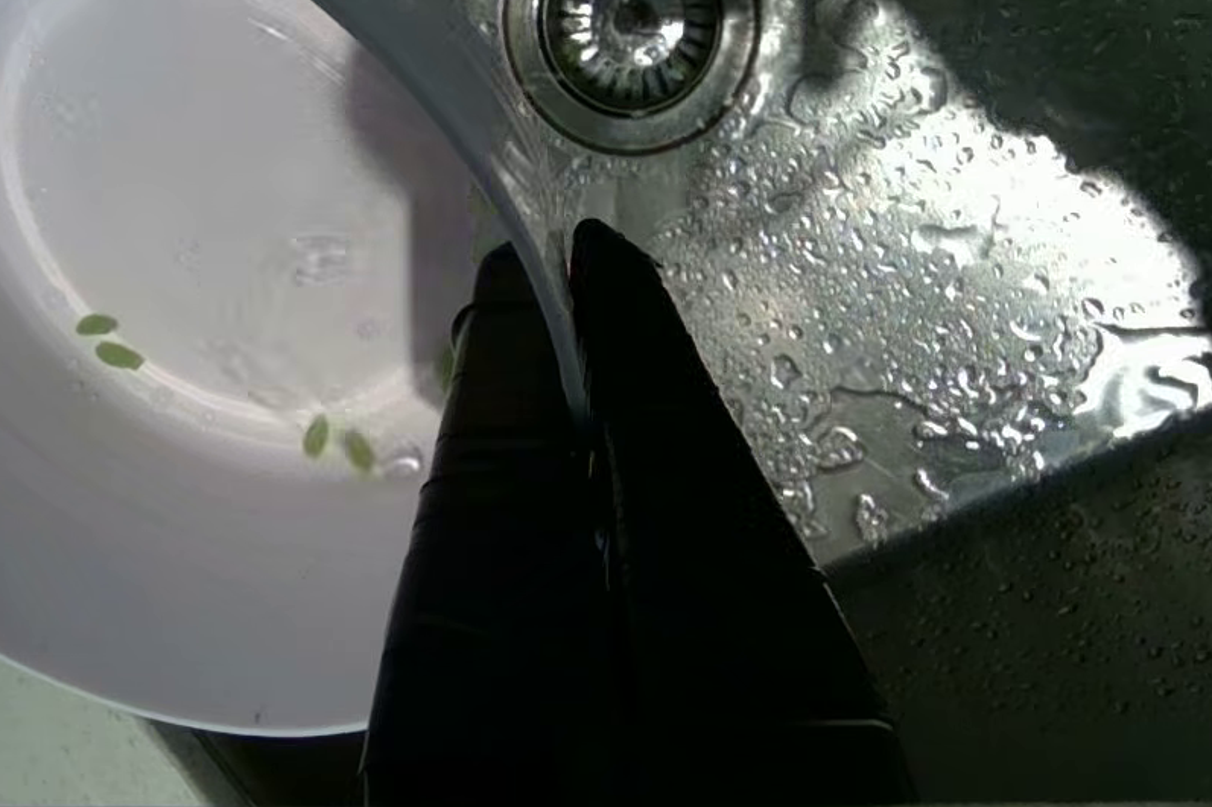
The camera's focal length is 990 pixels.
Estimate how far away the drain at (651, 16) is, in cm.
43.2
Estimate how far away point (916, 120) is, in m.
0.386
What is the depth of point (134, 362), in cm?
17.6
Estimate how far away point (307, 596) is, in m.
0.165
